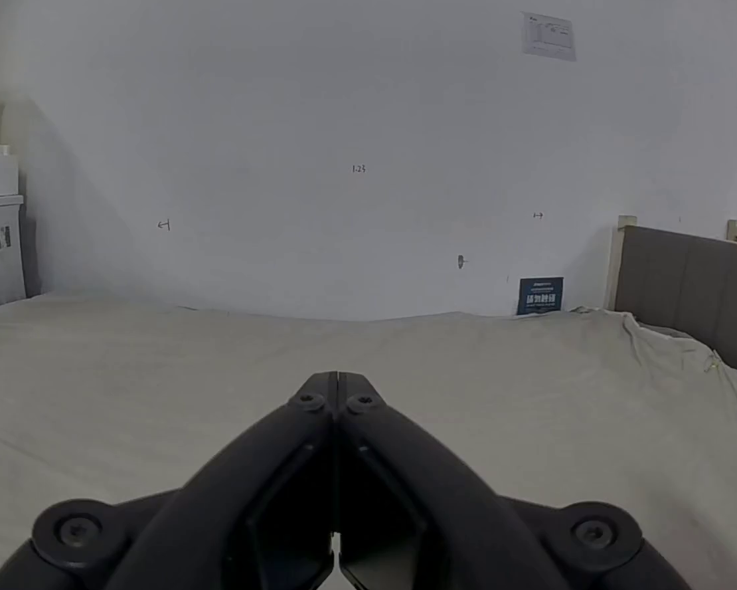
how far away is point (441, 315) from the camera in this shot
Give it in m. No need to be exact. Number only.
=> 1.23
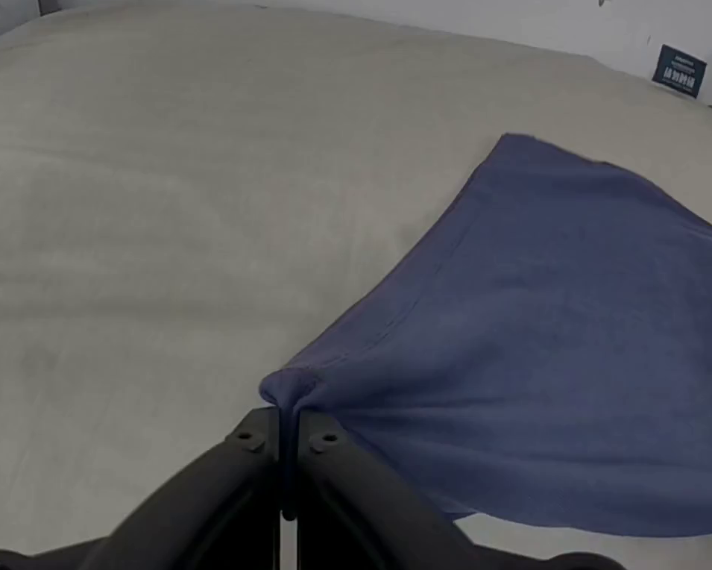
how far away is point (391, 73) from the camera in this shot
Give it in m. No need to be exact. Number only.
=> 0.56
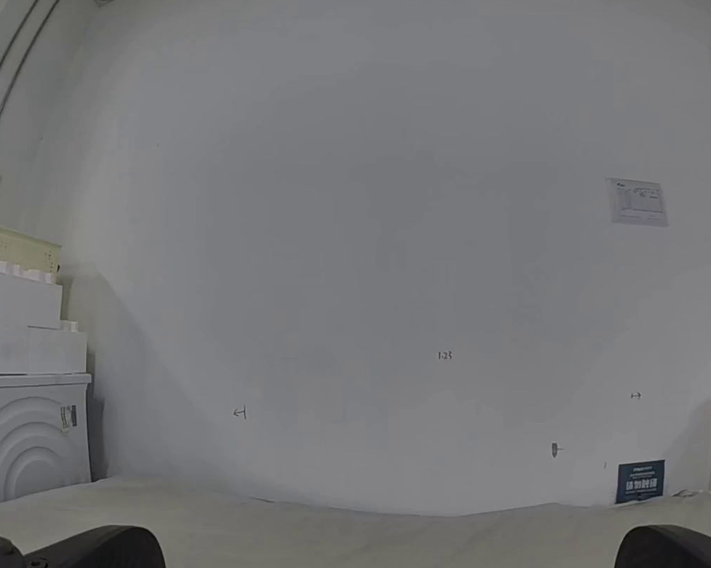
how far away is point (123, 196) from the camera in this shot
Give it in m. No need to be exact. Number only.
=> 1.49
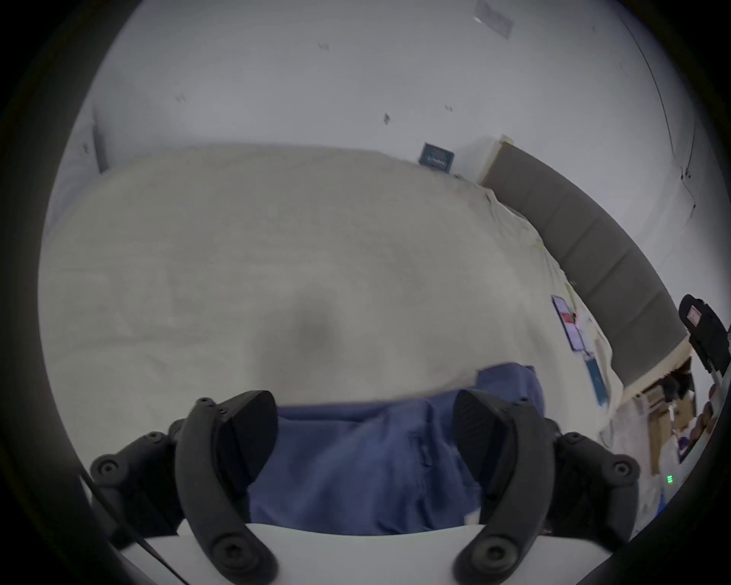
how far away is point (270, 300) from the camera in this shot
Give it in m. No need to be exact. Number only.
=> 0.27
